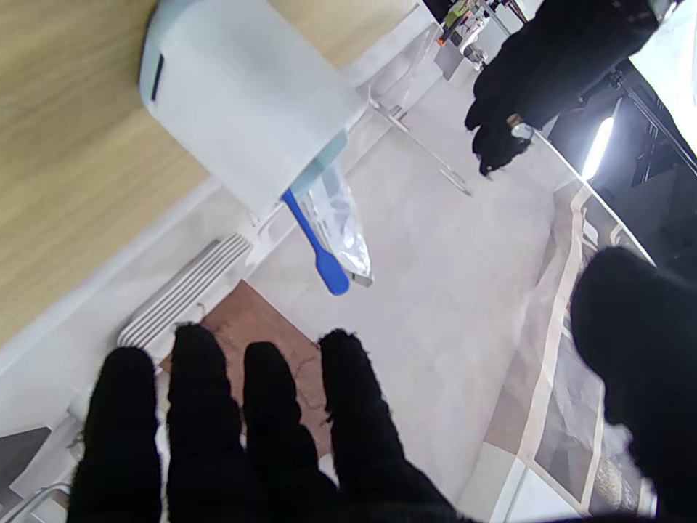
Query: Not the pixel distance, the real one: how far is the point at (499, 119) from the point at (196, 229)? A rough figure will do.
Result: 41 centimeters
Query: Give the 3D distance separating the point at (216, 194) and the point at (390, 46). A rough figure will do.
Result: 63 centimeters
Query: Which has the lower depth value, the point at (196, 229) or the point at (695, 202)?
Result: the point at (196, 229)
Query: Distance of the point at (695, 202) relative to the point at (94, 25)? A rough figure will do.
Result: 374 centimeters
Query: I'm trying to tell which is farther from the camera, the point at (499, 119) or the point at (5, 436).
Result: the point at (5, 436)
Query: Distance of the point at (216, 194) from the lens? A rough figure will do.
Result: 55 centimeters
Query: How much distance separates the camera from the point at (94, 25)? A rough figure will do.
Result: 17 centimeters
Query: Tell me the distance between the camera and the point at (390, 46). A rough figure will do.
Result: 94 centimeters
